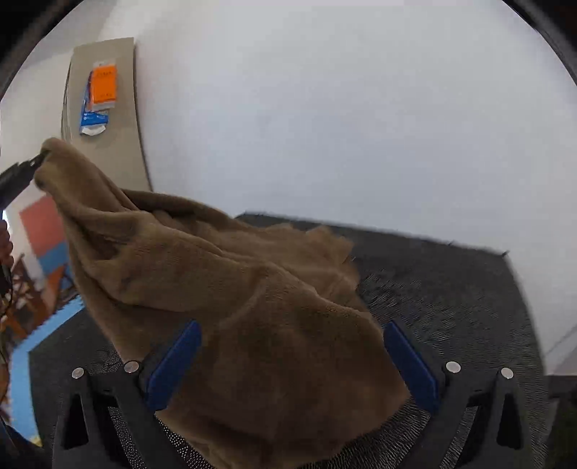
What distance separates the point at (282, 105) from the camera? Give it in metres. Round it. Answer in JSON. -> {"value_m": 0.47}
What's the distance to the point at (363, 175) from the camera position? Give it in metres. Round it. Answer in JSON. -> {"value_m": 0.45}
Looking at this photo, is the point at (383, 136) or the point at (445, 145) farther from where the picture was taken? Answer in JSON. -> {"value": "point at (383, 136)"}
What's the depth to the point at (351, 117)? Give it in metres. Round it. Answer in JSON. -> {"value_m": 0.39}
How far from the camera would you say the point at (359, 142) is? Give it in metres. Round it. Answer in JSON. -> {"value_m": 0.41}
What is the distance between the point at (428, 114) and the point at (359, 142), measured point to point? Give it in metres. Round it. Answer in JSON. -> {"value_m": 0.16}
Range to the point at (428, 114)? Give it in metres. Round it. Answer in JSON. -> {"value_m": 0.30}
